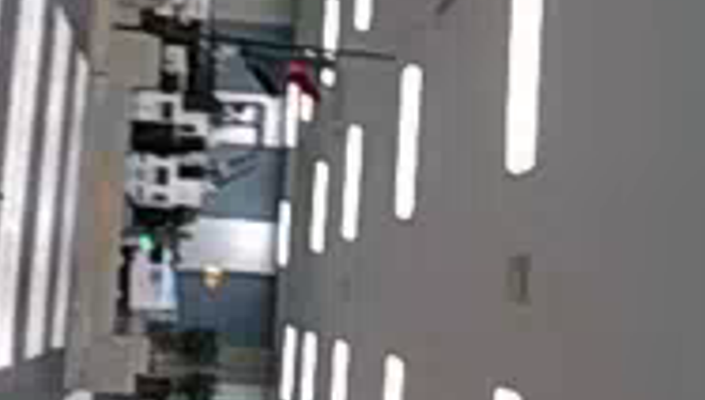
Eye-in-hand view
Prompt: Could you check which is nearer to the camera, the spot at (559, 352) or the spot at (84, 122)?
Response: The spot at (559, 352)

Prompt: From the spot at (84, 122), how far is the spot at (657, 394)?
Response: 4.53 m

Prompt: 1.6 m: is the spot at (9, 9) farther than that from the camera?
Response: Yes

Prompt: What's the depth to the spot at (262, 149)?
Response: 8.37 m

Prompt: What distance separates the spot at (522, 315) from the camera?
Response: 4.27 m

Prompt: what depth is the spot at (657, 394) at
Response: 3.07 m

